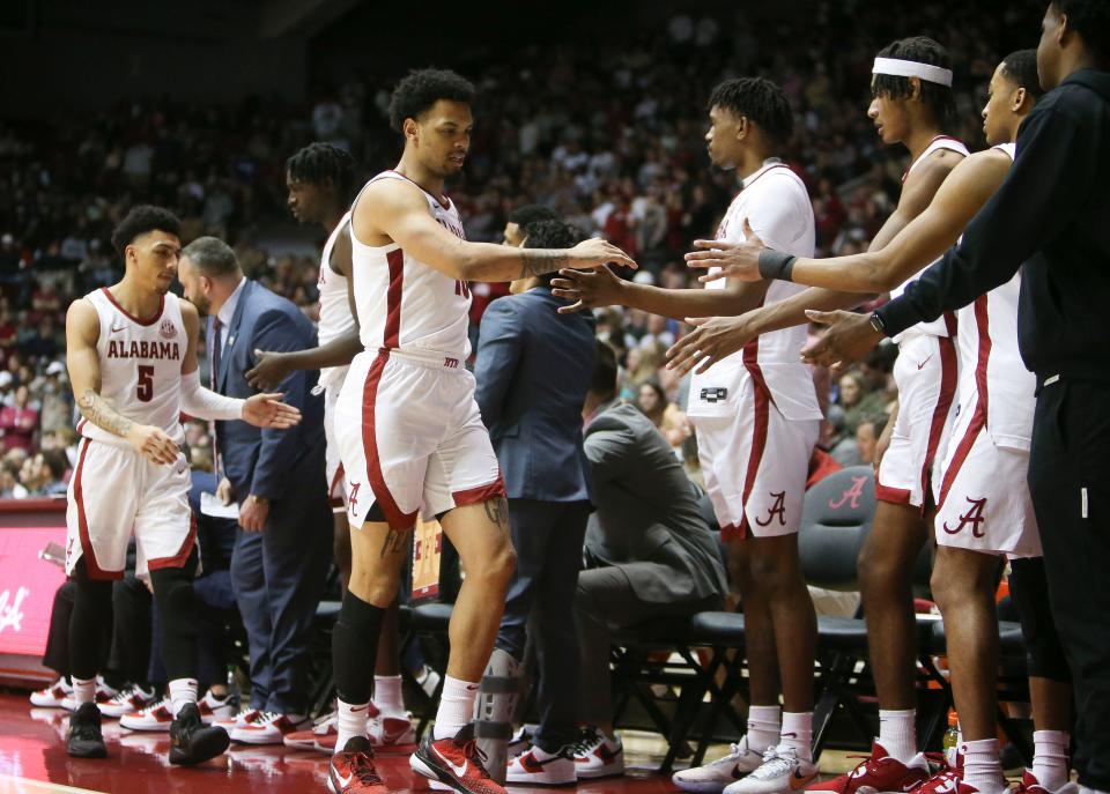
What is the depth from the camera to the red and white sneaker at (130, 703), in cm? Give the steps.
Edges: (101, 713), (154, 688)
Physical span across the view: about 28.3 cm
Apparent span = sqrt((154 - 101)^2 + (713 - 688)^2) = 59 px
Focal length: about 1420 px
Distance from the camera = focal length * physical span / apparent span = 1420 * 28.3 / 59 = 681.1 cm
